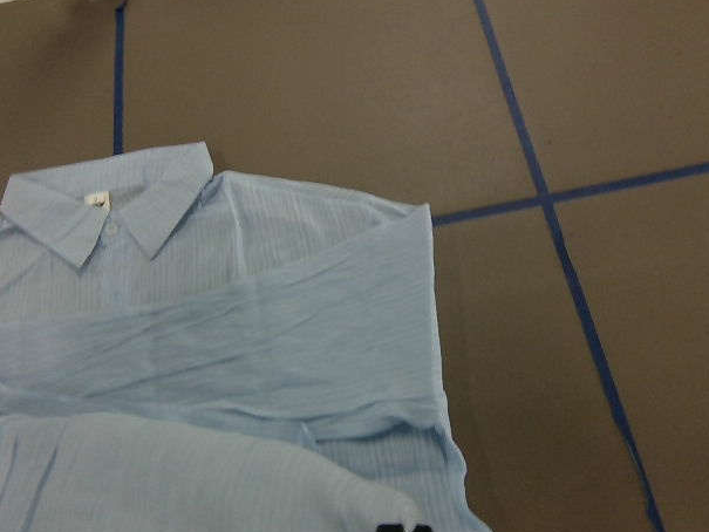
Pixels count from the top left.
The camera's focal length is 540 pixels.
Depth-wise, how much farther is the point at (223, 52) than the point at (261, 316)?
12.6 cm
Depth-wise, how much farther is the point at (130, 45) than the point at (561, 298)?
16.1 cm
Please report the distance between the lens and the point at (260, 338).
45.8 cm
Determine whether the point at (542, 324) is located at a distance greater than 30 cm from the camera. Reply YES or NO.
YES
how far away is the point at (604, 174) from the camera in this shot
48.8 cm
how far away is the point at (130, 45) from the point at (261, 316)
36.8 cm
